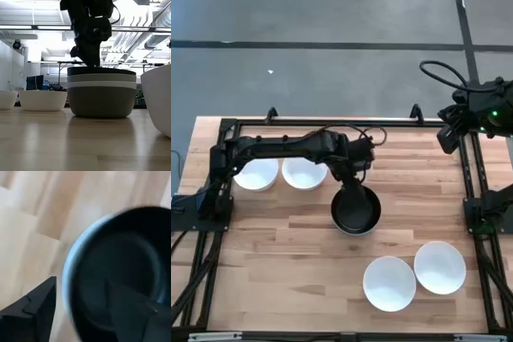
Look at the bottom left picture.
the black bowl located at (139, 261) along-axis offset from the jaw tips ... 11.6cm
